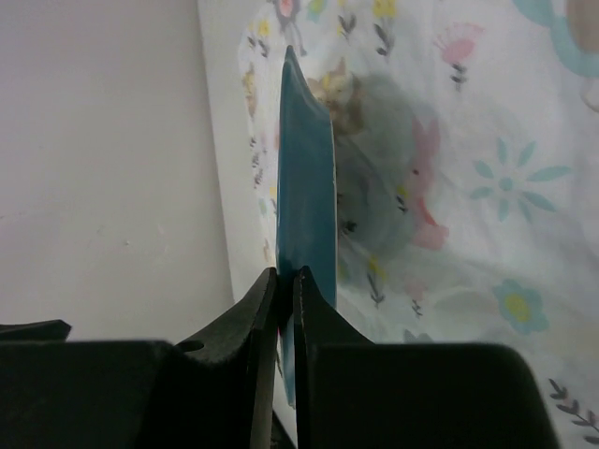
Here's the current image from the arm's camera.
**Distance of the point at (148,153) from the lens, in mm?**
653 millimetres.

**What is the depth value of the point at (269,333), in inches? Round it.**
3 inches.

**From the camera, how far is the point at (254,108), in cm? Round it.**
44 centimetres.

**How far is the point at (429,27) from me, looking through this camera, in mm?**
183 millimetres.

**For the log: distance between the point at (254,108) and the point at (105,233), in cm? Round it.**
39 centimetres.

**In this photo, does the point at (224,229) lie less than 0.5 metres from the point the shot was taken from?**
No.

